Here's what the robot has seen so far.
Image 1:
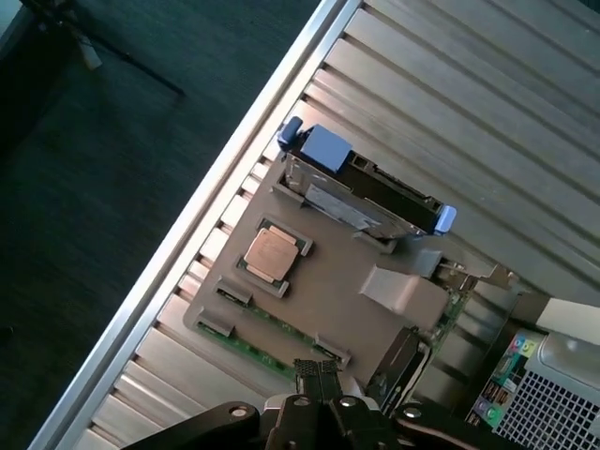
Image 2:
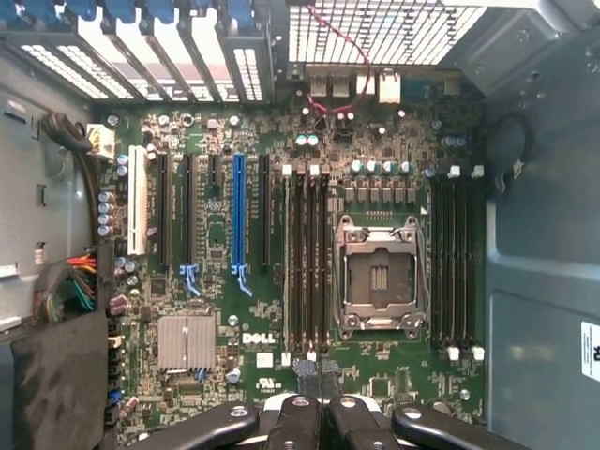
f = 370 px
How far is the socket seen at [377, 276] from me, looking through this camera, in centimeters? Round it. 31 centimetres
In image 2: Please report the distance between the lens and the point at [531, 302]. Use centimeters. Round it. 26 centimetres
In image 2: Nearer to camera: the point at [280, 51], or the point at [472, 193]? the point at [280, 51]
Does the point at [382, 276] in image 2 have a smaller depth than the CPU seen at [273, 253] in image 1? yes
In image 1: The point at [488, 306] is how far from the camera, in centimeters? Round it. 39 centimetres
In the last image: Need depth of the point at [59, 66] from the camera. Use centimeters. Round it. 23 centimetres
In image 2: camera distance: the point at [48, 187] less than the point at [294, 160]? yes
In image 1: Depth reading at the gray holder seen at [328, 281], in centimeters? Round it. 37 centimetres
